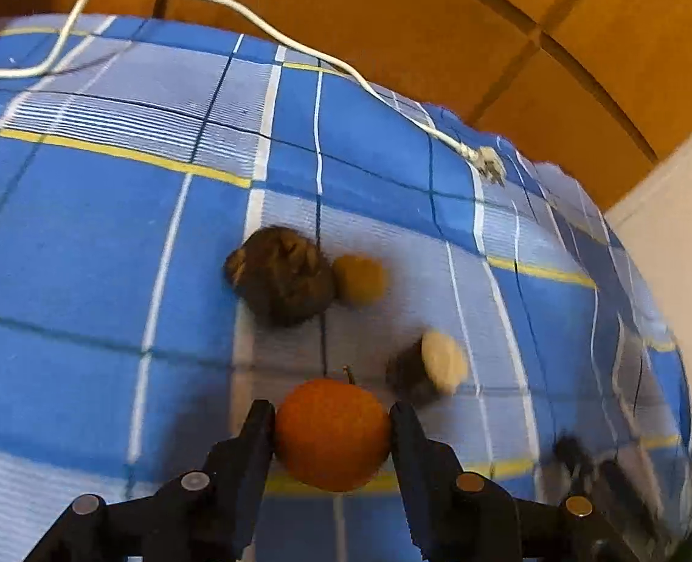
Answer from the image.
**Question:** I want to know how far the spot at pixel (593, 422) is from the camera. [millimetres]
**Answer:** 239

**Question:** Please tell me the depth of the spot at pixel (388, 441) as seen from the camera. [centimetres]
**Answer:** 9.9

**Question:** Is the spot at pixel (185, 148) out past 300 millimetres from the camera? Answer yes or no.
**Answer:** No.

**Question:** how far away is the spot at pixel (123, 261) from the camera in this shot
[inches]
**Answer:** 5.6

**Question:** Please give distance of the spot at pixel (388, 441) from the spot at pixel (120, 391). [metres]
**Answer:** 0.097

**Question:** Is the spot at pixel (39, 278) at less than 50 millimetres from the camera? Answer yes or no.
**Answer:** No.

